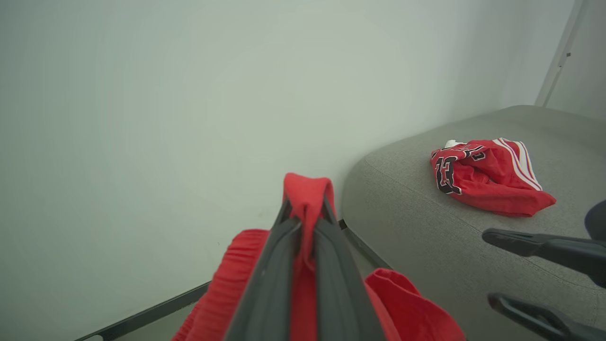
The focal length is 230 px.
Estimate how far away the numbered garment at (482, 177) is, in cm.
42.3
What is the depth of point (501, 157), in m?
0.419
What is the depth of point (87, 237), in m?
0.416
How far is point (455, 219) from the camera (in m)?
0.425
